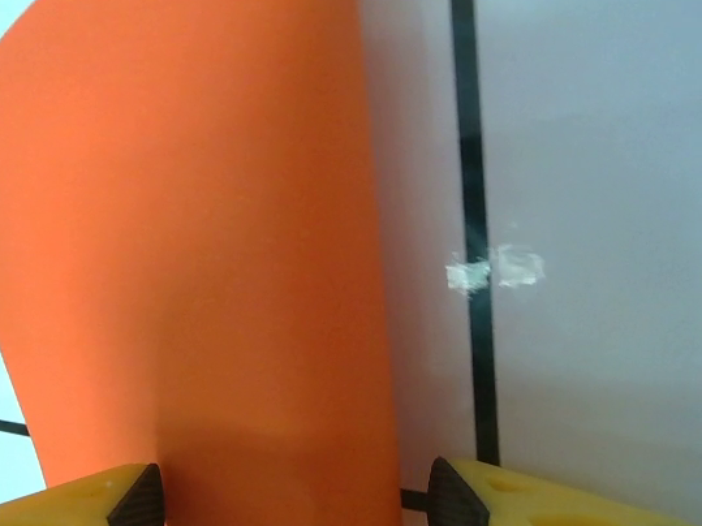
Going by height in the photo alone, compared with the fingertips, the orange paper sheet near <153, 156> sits higher.
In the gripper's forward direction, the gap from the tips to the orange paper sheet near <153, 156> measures 0.026 m.
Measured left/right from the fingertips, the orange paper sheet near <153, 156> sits 0.026 m to the left.
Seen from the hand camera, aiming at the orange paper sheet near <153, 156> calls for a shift up.
